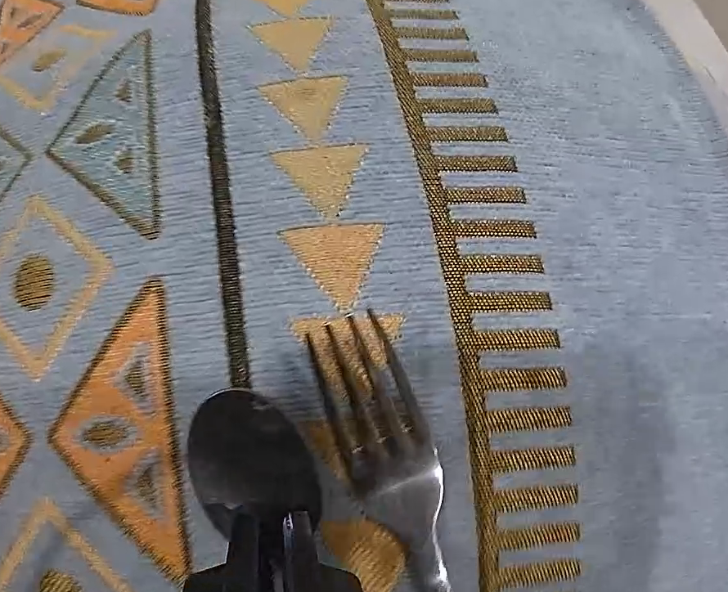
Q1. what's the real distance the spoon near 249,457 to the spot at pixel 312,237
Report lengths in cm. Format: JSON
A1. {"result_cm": 6.2}

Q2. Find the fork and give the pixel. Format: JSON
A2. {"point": [388, 445]}

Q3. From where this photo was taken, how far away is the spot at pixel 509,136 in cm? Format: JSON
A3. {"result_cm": 15.1}

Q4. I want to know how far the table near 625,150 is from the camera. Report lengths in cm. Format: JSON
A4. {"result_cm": 15.2}

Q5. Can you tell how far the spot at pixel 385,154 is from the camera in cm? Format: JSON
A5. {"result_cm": 14.7}

